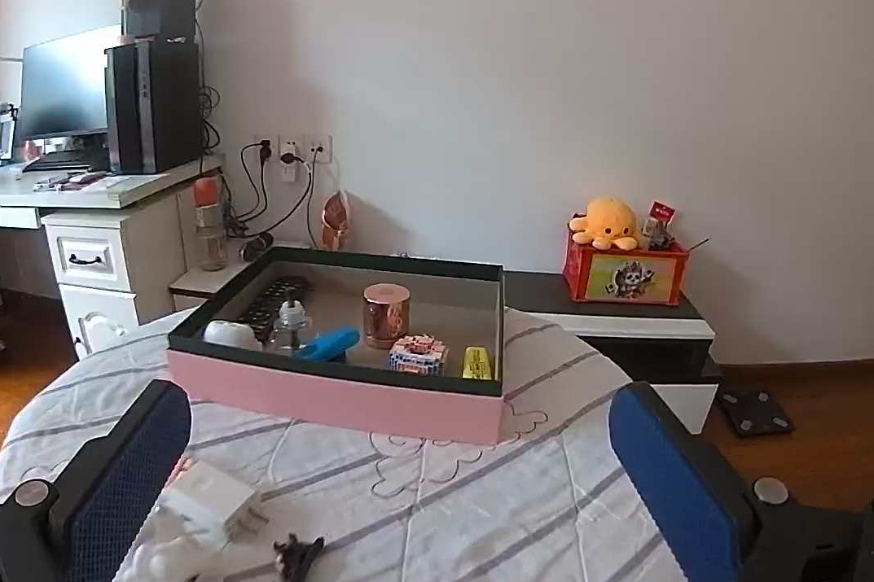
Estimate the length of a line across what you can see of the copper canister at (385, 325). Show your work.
Real size ≈ 6.5 cm
Endpoints: (384, 349), (387, 283)
Size in the image = sqrt((387 - 384)^2 + (349 - 283)^2) = 66 px
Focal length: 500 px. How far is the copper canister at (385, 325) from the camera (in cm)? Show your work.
Distance = focal length * real size / size in the image = 500 * 6.5 / 66 = 49.2 cm
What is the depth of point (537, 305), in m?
1.296
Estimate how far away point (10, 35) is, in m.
1.566
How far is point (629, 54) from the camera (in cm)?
128.7
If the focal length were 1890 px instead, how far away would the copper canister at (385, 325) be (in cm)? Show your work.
Distance = focal length * real size / size in the image = 1890 * 6.5 / 66 = 186.1 cm
